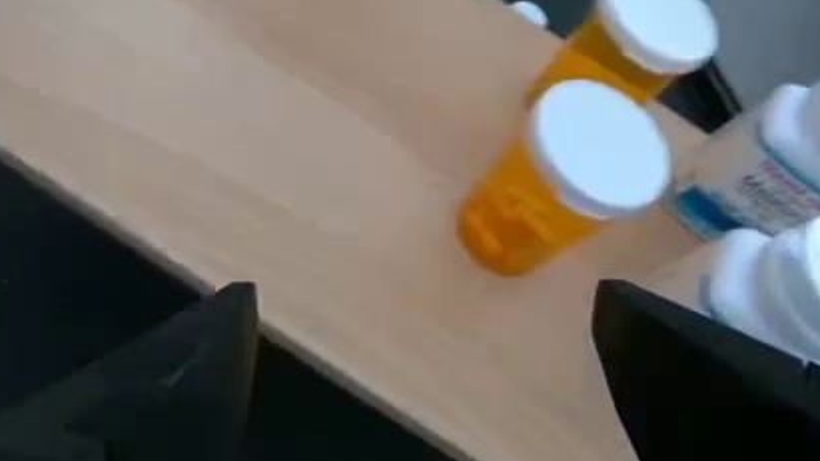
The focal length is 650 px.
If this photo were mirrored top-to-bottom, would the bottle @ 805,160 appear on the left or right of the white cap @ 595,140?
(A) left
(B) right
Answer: (B)
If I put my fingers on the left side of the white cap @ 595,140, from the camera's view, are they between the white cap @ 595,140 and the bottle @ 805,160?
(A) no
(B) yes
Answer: (A)
